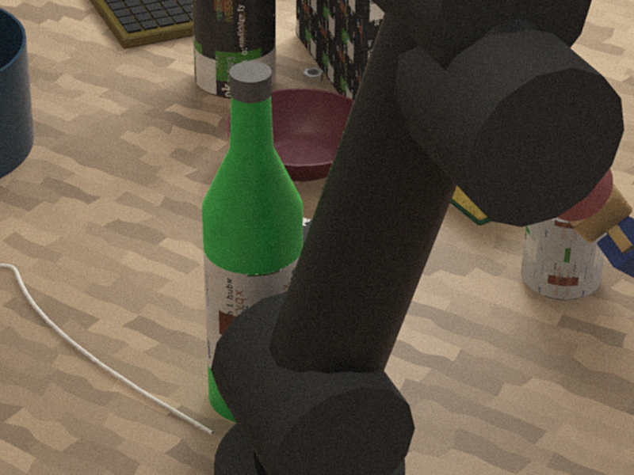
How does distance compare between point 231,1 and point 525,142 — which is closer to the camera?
point 525,142

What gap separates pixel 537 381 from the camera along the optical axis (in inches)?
51.46

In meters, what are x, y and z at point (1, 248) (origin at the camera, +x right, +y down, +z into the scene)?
(-0.291, 0.010, 1.451)

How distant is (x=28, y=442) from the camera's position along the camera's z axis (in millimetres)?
1239

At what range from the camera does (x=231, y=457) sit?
1178 millimetres

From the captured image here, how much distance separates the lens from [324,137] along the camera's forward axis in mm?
1602

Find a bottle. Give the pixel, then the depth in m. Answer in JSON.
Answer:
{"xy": [247, 216], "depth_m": 1.149}

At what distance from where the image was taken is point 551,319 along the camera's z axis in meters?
1.375

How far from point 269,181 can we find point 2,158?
0.476 m

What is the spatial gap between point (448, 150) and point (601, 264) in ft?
1.599

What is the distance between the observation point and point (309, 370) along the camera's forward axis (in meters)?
1.086

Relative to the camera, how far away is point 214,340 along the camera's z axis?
122.8cm

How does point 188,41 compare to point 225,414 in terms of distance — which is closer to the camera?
point 225,414

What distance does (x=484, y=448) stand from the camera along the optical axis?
1.241m

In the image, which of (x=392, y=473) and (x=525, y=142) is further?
(x=392, y=473)

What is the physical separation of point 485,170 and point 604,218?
0.194 meters

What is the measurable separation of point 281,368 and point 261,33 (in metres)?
0.620

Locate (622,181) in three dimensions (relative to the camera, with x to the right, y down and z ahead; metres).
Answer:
(0.301, -0.055, 1.556)
